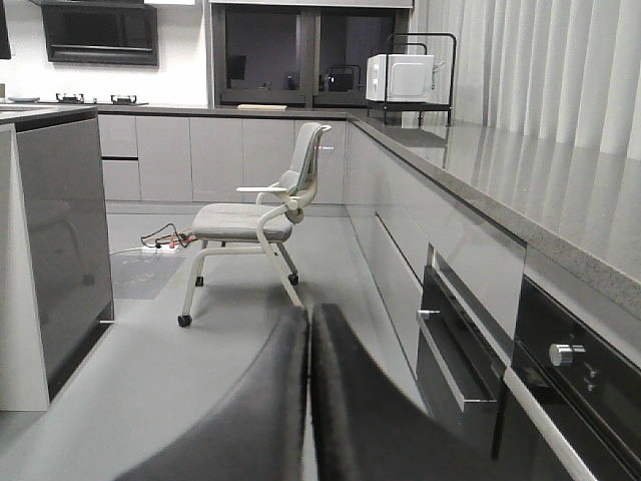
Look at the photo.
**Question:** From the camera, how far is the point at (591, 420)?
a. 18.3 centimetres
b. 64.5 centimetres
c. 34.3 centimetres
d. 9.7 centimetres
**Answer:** b

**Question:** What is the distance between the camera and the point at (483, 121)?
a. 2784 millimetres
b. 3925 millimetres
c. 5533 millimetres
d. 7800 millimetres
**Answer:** a

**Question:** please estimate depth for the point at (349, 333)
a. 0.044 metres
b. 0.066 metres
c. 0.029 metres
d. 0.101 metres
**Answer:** d

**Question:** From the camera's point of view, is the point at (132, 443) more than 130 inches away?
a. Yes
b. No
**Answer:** b

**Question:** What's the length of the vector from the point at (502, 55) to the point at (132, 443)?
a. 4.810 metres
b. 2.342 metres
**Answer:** b

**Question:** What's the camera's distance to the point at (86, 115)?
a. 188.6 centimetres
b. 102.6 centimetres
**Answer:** a

